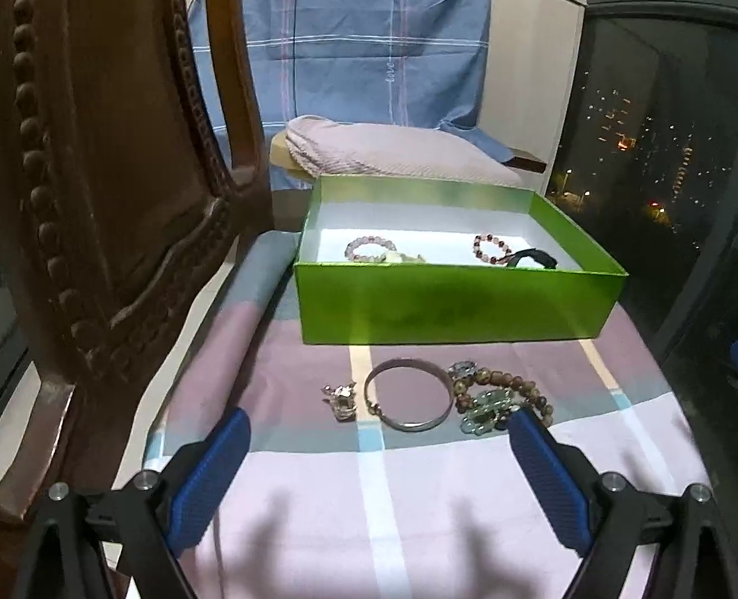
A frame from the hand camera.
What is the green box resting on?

The green box is resting on a plaid cloth.

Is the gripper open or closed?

The gripper is open.

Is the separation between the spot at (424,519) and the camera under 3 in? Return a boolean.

false

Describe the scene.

A gripper faces a surface covered with a plaid cloth, where a metal bangle, a beaded bracelet and a small silvery ornament lie in front of an open green box holding more bracelets. A carved dark wooden panel stands on the left, and a blue cloth hangs in the back. City lights show through a dark window on the right.

